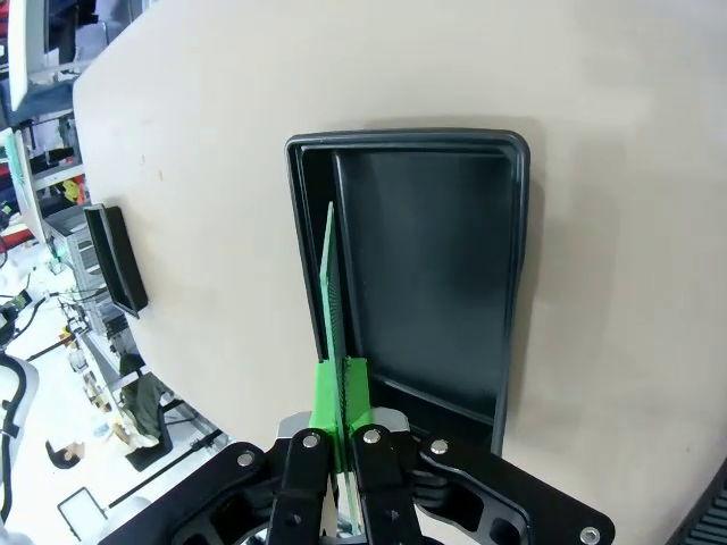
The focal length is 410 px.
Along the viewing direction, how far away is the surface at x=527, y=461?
9.5in
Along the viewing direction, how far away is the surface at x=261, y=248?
13.0in
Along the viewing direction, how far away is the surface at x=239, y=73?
10.6in
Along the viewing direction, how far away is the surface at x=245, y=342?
16.4in
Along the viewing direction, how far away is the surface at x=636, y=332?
6.6in
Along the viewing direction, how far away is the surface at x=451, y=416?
10.1in
